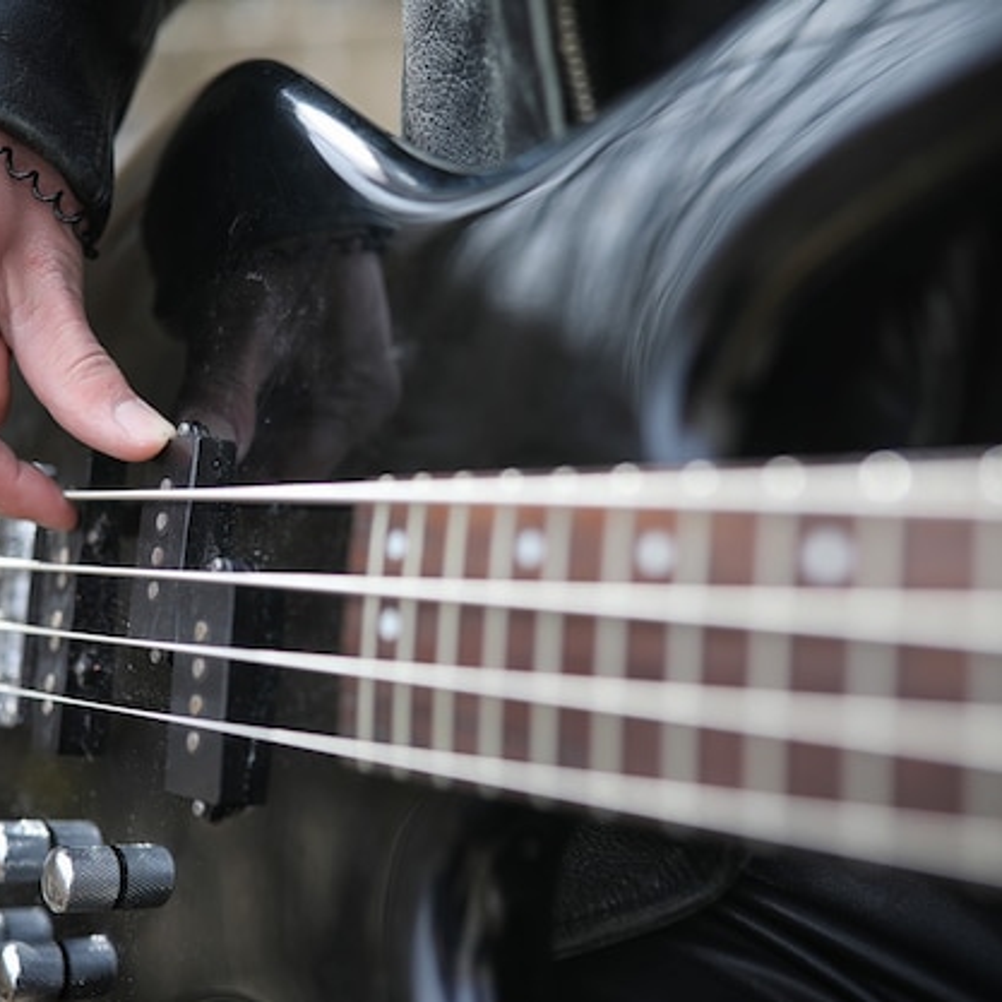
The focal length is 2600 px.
Query: distance from camera to the chrome knob near (106, 878)? Measure in millimeters.
Result: 550mm
Query: Compute the real length of the chrome knob near (106, 878). Measure in millimeters.
Result: 28mm
